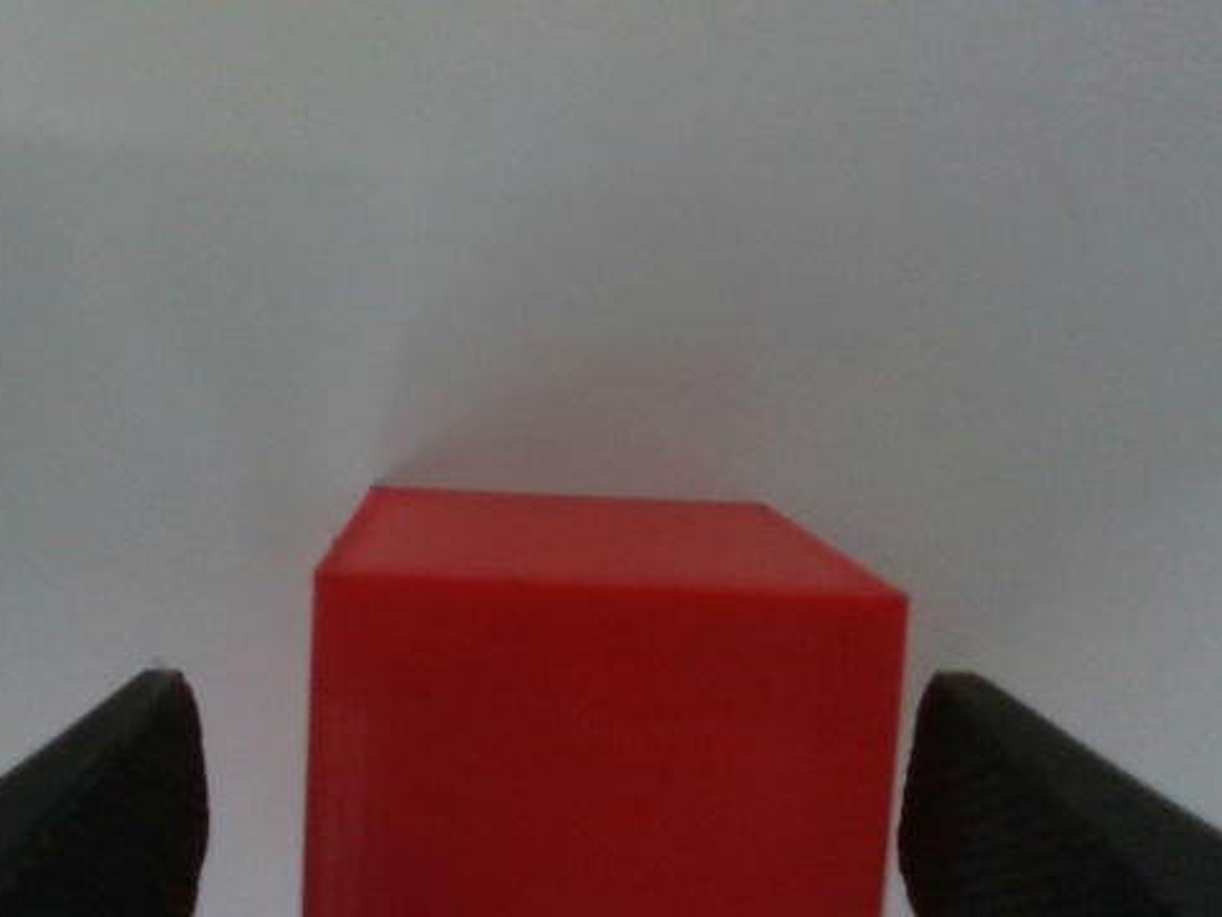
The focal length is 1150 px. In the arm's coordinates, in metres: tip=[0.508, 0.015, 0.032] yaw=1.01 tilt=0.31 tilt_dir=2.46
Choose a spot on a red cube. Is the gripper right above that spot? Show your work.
Red cube: at (599, 701)
Where the gripper would land: (545, 775)
Offset right in the picture ≈ 0.003 m
Offset up in the picture ≈ 0.015 m
Picture right, in the arm's axes = (cos(yaw), sin(yaw)) = (cos(1.01), sin(1.01)) = (0.532, 0.847)
Picture up, in the arm's axes = (-sin(yaw), cos(yaw)) = (-0.847, 0.532)
Move = offset right × picture right + offset up × picture up = 0.003 × (0.532, 0.847) + 0.015 × (-0.847, 0.532) = (-0.011, 0.011) m
Goal = tip + move = (0.508, 0.015) + (-0.011, 0.011) = (0.497, 0.026) m
Length of the move = √((-0.011)² + 0.011²) = 0.016 m
Lined up (within 0.02 m)? 0.016 < 0.02, so yes
